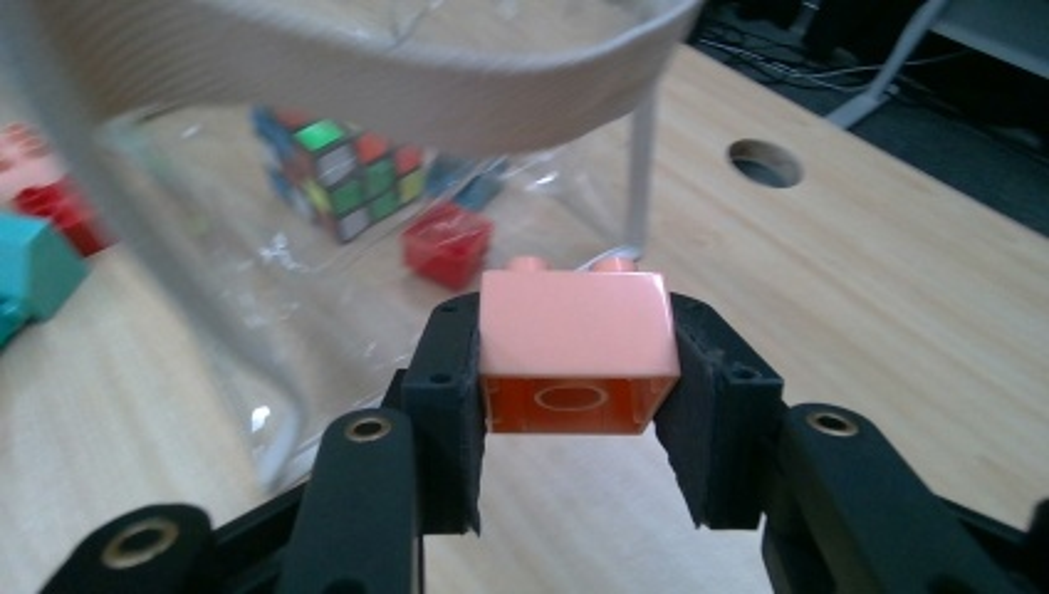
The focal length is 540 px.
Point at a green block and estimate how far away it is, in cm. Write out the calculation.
Pixel: (40, 266)
Endpoints: (43, 221), (43, 318)
Size in the image = 318 − 221 = 97 px
Real size ≈ 4.0 cm
Depth = focal length × real size ÷ size in the image = 540 × 4.0 ÷ 97 = 22.3 cm
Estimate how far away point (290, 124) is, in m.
0.23
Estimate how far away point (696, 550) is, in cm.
19.6
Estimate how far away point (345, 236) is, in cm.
26.4
